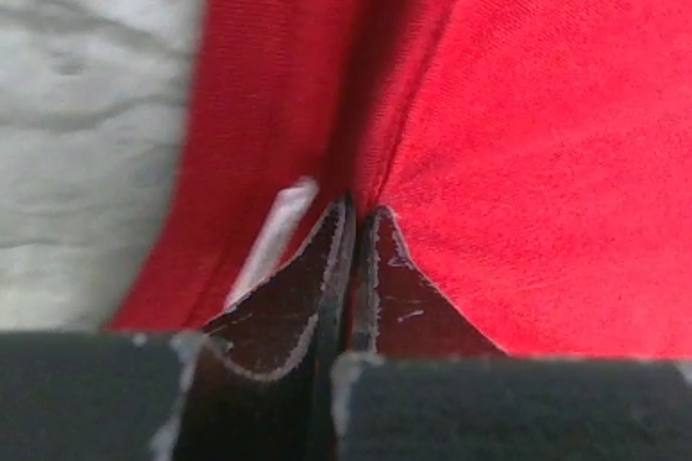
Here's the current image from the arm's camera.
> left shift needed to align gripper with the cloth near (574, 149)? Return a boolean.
False
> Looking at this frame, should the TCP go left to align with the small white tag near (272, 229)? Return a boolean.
True
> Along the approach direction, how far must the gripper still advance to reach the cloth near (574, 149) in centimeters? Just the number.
3.5
